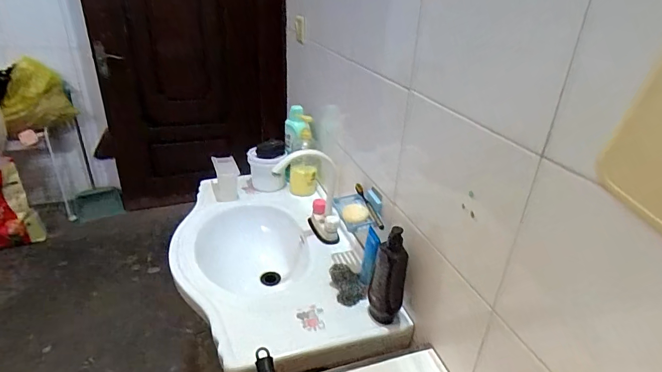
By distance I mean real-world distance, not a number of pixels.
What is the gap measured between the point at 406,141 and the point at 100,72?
196.4cm

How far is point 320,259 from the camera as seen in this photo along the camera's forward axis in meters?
1.082

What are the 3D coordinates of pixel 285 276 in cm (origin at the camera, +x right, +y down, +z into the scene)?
(-13.3, 26.6, 118.0)

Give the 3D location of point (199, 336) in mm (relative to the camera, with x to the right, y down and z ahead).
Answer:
(-568, 651, 1743)

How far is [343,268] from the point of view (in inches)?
37.09

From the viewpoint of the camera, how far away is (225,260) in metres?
1.206

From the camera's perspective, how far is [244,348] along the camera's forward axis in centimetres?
78.3

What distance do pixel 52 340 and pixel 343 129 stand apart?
1526mm

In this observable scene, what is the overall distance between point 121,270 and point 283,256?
130.8cm

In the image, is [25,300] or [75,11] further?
[75,11]

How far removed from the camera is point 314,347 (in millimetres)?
801

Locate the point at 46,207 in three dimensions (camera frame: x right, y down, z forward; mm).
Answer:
(-1644, 126, 2327)

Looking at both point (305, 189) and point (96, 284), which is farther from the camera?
point (96, 284)

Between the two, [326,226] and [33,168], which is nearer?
[326,226]

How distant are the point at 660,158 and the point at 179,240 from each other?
1.038m

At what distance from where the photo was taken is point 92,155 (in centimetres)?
245.3

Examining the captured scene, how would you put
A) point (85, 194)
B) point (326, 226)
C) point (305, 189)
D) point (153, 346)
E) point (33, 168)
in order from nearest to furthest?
point (326, 226)
point (305, 189)
point (153, 346)
point (33, 168)
point (85, 194)

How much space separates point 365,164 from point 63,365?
4.591 feet

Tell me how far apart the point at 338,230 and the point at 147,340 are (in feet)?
3.720

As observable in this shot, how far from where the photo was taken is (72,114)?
2.222 meters

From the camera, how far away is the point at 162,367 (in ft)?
5.184

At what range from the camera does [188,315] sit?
182.3 cm

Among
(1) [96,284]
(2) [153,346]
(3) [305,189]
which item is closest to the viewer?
(3) [305,189]
